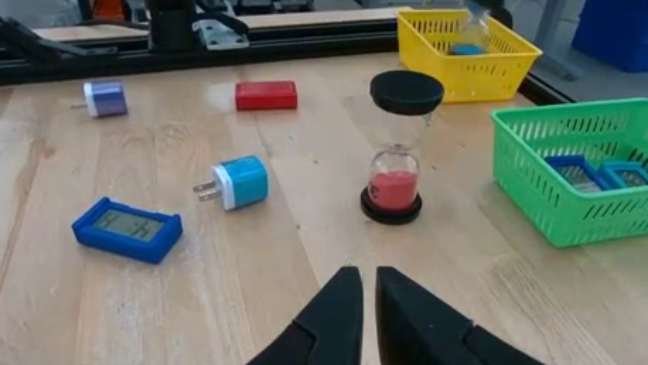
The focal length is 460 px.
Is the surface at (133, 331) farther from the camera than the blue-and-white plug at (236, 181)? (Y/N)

N

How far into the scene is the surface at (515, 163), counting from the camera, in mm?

337 mm

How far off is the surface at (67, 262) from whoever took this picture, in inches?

11.5 in

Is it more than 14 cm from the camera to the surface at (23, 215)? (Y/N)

Y

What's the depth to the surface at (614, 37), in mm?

2731 mm

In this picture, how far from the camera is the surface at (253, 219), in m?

0.333 m

